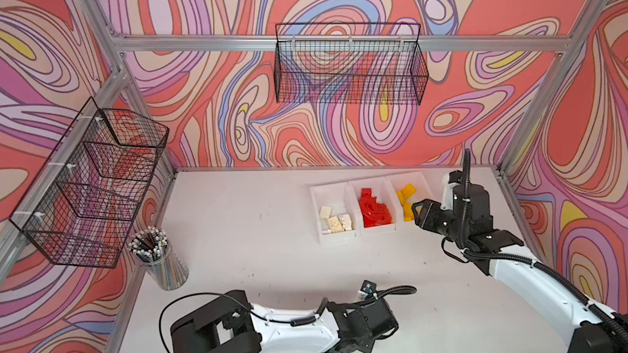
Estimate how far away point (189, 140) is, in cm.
119.4
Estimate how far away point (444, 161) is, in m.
1.291
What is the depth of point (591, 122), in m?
0.877
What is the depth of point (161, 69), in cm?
99.9
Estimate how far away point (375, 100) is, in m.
1.103
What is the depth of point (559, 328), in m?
0.488
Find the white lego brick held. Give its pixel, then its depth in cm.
(335, 225), 106.4 cm
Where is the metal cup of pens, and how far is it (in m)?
(150, 246), 0.852 m
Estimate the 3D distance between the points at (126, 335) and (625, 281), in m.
1.173
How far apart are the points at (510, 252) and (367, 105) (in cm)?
68.0
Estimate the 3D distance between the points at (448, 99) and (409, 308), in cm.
64.5
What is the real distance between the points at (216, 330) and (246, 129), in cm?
79.9
